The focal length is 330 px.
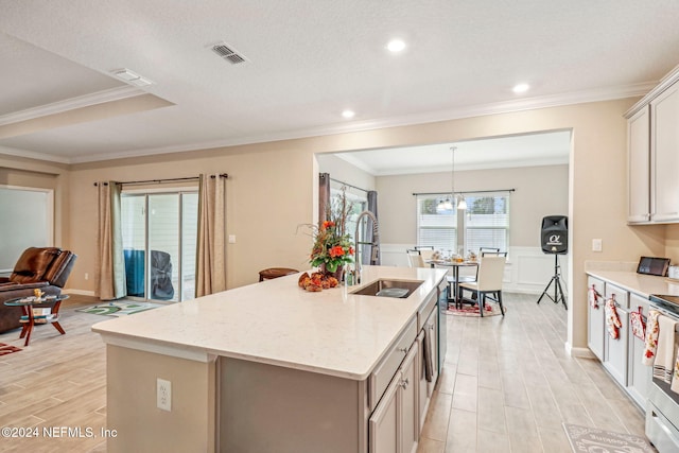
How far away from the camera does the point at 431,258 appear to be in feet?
19.7

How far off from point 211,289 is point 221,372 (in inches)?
159

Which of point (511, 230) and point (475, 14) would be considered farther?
point (511, 230)

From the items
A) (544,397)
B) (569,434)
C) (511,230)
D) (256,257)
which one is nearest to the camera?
(569,434)

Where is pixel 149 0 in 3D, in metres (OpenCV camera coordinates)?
(-1.14, -1.36, 1.98)

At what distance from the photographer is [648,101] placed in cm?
282

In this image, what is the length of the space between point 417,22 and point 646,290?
2406 mm

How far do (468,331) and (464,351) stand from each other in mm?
742

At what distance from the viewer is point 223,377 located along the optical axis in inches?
50.9

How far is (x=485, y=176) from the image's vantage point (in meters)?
7.05

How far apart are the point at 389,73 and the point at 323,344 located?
2506 mm

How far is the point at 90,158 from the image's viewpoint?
247 inches

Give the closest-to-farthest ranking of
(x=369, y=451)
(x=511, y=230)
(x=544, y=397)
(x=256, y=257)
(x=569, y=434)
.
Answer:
(x=369, y=451)
(x=569, y=434)
(x=544, y=397)
(x=256, y=257)
(x=511, y=230)

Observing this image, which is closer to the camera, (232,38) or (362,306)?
(362,306)

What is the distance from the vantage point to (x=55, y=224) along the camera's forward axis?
251 inches

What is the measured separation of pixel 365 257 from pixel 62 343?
4991mm

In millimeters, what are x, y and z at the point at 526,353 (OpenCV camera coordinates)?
(1979, 1345, 3475)

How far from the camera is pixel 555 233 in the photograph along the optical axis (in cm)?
578

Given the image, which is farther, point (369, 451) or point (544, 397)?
point (544, 397)

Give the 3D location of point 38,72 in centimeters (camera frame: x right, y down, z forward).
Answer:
(-296, -151, 323)

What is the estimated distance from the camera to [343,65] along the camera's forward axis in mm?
2766

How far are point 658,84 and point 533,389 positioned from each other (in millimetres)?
2866

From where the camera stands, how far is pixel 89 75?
10.9 ft
